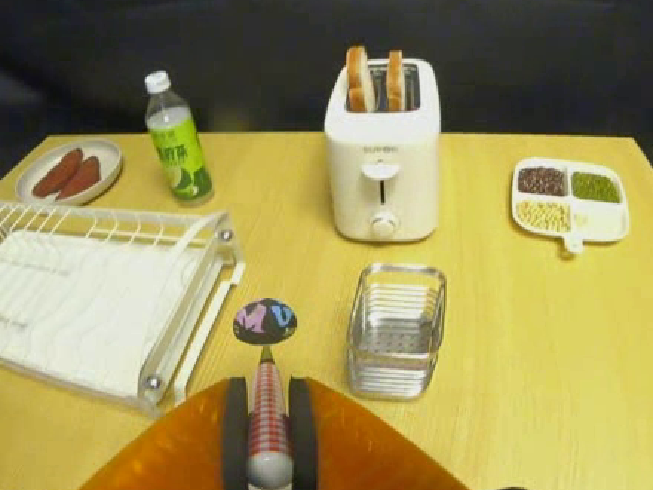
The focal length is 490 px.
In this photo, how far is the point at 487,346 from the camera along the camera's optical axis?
45.5cm

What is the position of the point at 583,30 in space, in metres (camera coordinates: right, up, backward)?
(0.449, 0.391, -0.662)

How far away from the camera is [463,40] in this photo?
2.303 feet

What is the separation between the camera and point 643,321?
0.43 m

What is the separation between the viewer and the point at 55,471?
1.206 ft

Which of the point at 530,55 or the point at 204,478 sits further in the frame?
the point at 530,55

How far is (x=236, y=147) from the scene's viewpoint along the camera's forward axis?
769 mm

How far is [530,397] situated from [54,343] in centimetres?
49.6

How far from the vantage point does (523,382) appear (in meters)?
0.42

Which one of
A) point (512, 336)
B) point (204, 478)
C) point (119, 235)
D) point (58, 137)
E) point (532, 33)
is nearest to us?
point (204, 478)

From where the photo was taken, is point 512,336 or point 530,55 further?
point 530,55

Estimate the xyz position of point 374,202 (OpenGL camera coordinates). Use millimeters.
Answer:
(53, 51, -523)

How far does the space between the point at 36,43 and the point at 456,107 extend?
2.642 ft

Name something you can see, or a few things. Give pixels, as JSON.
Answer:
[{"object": "spoon", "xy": [266, 376]}]

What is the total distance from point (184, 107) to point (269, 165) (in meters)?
0.19

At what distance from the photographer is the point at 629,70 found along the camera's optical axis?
70.5 centimetres

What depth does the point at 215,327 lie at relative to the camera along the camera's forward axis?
1.644 feet

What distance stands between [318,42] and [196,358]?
58.2 cm
